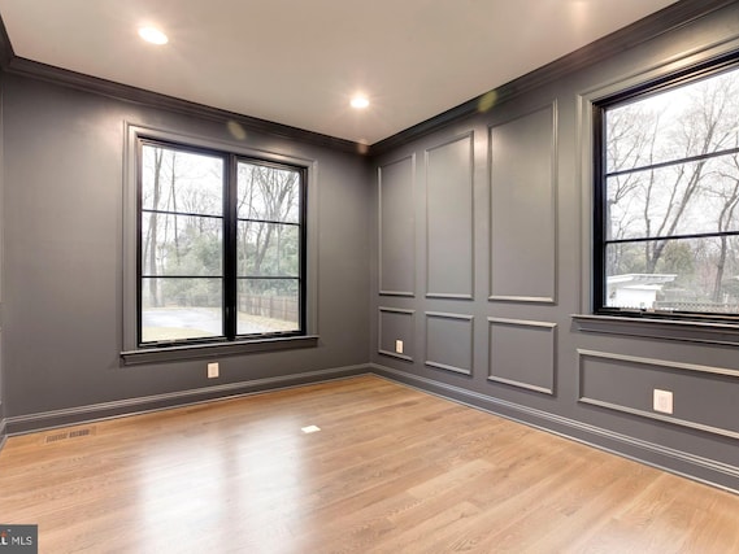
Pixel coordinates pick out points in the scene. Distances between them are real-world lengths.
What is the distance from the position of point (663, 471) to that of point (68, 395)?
3.98m

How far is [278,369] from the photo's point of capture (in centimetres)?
403

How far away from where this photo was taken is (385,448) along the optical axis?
2.67m

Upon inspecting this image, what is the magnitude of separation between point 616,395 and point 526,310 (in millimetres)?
813

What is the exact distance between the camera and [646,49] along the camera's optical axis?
2502 millimetres

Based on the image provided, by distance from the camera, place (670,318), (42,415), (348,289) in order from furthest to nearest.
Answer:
(348,289)
(42,415)
(670,318)

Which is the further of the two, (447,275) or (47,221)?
(447,275)

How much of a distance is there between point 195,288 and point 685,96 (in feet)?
12.4

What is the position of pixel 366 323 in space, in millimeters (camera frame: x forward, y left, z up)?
(4707, 33, -539)

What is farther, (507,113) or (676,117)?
(507,113)

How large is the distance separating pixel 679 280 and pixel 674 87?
1.15 metres

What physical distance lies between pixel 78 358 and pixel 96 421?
497mm

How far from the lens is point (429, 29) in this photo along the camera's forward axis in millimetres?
2486

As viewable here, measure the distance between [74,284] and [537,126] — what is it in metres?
3.66

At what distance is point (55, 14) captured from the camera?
7.63ft

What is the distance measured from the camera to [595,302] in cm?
279

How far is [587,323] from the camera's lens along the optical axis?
2.77 metres

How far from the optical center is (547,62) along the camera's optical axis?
289 centimetres

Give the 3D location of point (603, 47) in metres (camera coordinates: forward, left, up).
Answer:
(2.64, -1.50, 1.47)

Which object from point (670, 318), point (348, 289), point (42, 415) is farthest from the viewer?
point (348, 289)

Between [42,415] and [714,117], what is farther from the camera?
[42,415]

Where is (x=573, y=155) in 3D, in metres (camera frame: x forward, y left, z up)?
(2.86, -1.41, 0.85)

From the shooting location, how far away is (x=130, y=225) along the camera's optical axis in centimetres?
323
